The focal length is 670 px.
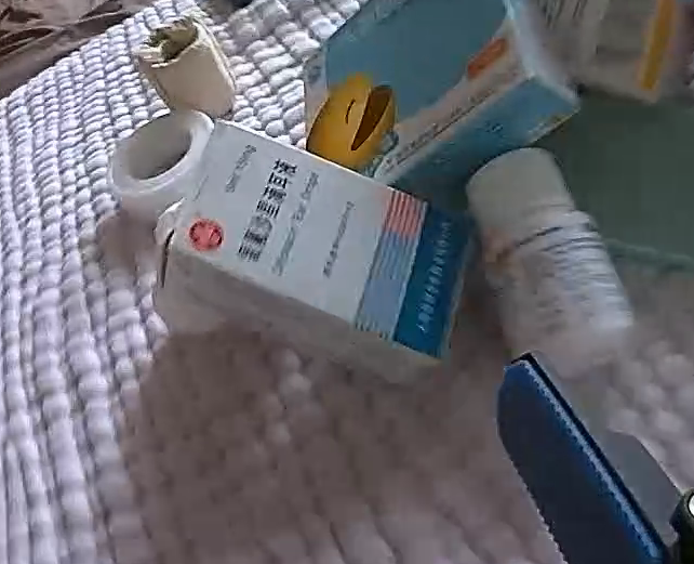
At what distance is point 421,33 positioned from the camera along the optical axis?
0.539ft

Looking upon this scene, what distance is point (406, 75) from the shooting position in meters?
0.165

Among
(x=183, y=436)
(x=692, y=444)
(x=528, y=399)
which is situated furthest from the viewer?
(x=183, y=436)

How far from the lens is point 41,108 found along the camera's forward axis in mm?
329

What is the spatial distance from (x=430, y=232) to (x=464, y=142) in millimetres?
22

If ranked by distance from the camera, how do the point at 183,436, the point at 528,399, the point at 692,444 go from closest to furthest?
the point at 528,399 → the point at 692,444 → the point at 183,436

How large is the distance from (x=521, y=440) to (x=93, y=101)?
280 millimetres

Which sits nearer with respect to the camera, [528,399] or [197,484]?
[528,399]

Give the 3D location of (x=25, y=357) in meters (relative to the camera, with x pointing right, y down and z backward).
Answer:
(-0.110, 0.029, -0.212)

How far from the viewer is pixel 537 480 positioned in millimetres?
100

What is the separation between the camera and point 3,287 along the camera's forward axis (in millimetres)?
241

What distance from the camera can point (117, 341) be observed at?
0.665ft

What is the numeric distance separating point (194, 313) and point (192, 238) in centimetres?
4.6

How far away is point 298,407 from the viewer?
170 mm

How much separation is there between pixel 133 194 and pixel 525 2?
0.144 m

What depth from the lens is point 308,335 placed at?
0.502 ft

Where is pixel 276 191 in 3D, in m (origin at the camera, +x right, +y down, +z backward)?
(-0.016, -0.020, -0.150)

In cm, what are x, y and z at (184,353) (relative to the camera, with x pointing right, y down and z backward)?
(-4.7, 2.1, -19.2)

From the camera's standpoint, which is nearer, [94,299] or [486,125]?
[486,125]

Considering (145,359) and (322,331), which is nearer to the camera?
(322,331)

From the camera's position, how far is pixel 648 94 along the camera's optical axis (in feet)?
0.496

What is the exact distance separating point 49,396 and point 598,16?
19.6 cm

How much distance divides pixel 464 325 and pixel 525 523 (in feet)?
0.179
